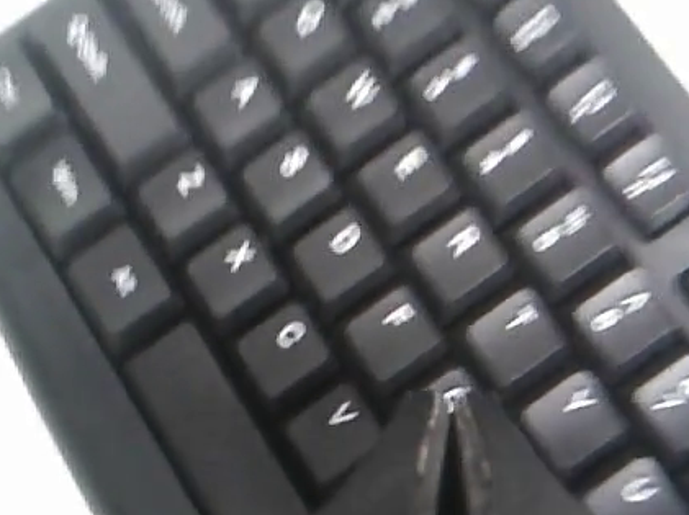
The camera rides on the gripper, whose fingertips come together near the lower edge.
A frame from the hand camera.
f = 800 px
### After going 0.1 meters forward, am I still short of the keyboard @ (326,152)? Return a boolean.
false

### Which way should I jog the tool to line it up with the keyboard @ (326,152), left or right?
left

